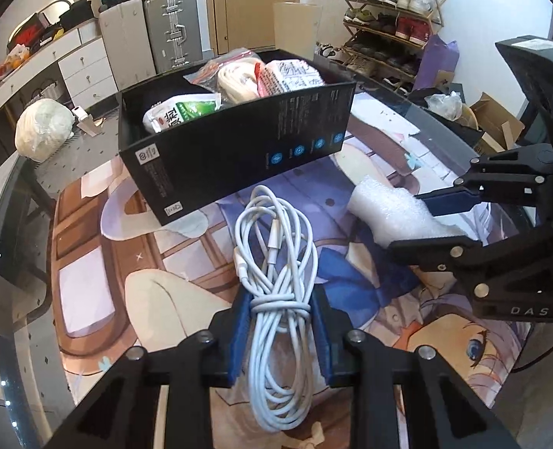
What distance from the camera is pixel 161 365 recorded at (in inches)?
2.45

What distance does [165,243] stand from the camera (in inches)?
6.15

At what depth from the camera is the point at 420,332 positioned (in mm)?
120

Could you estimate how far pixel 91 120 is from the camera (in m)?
0.286

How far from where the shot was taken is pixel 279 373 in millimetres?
111

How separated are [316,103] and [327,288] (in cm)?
12.8

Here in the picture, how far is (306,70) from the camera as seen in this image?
0.530 ft

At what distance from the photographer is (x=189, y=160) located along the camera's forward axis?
0.450 ft

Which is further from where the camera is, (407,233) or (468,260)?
(407,233)

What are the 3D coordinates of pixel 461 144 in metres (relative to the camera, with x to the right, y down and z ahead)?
(0.269, -0.119, 0.252)

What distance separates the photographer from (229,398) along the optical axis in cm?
10.2

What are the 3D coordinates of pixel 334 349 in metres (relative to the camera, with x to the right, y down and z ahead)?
(0.020, 0.044, 0.074)

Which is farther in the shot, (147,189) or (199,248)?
(199,248)

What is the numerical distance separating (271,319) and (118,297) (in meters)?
0.111

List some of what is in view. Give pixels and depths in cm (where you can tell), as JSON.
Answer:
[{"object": "open black cardboard box", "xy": [237, 144], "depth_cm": 14.8}, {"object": "coiled white charging cable", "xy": [279, 267]}]

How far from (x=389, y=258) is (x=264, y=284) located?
94 mm

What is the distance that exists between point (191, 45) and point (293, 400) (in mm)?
1783
